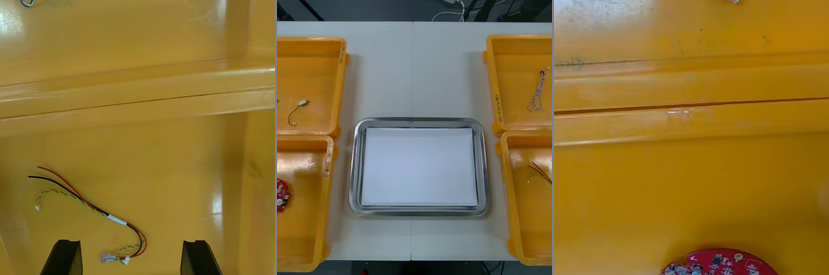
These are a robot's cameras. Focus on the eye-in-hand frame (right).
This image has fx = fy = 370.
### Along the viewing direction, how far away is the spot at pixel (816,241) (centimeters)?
25.4 centimeters

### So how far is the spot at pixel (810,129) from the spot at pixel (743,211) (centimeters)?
9.8 centimeters

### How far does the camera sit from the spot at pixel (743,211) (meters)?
0.250 meters

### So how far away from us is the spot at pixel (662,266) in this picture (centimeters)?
26.1 centimeters

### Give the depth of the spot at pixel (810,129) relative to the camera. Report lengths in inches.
6.7 inches

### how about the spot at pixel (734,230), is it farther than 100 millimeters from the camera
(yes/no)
Yes

